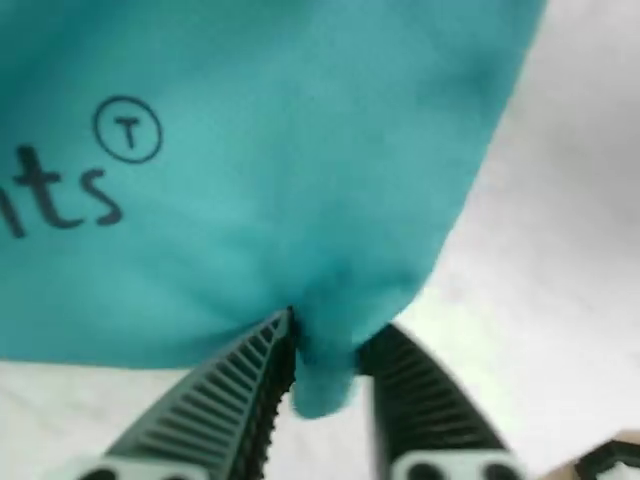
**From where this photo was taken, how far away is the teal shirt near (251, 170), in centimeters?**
10.8 cm

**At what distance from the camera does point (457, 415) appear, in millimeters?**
89 mm

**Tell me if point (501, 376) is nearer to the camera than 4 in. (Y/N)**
N

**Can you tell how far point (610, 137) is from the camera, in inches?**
4.3 in

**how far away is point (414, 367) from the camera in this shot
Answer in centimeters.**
10.4 cm

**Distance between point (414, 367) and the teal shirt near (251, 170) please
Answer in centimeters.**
6.0 cm

